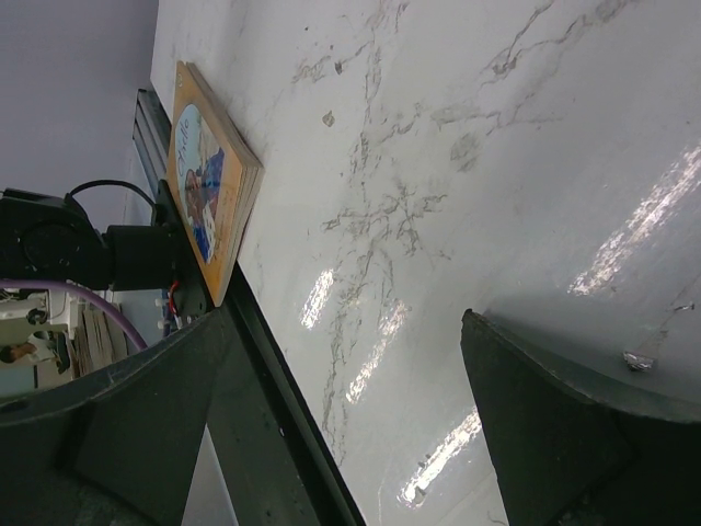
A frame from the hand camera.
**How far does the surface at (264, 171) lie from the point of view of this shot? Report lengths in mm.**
About 283 millimeters.

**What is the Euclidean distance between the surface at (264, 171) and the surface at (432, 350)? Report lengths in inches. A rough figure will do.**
About 7 inches.

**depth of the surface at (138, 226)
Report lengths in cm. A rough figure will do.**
About 40 centimeters.

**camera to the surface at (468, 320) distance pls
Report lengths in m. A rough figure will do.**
About 0.15 meters.

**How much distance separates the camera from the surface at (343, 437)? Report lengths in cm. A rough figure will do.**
About 22 centimeters.

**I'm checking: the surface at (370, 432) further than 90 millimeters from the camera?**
Yes.

